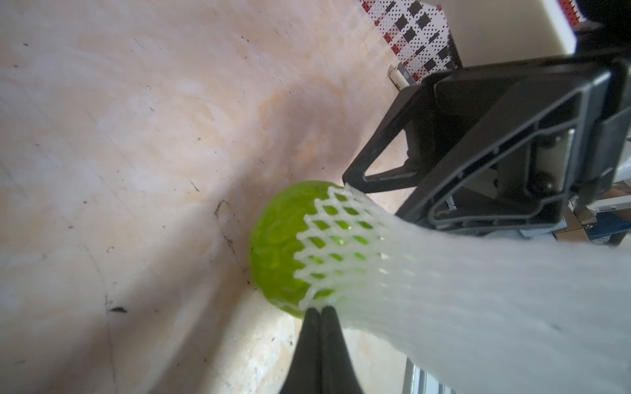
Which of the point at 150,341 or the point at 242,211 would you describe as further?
the point at 242,211

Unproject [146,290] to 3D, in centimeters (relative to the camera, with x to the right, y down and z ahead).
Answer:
(-8.4, 4.4, 10.7)

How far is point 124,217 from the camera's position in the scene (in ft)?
0.363

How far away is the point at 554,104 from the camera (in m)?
0.083

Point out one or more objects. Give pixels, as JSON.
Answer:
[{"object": "foam net", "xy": [341, 238]}, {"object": "custard apple", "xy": [276, 245]}]

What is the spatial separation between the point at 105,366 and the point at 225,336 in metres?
0.048

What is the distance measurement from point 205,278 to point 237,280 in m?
0.018

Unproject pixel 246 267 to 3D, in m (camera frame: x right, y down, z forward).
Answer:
(-0.046, 0.043, 0.140)

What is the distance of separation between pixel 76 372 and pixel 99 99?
0.399 ft

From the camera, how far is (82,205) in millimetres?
103

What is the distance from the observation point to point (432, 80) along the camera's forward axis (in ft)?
0.474

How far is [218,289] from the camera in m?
0.127

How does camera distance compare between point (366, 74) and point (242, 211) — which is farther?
point (366, 74)

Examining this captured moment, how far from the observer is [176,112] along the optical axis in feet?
0.474

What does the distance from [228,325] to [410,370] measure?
0.170 meters

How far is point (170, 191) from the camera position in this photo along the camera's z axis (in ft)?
0.417

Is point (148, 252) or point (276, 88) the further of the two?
point (276, 88)

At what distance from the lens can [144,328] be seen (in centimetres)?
10.3
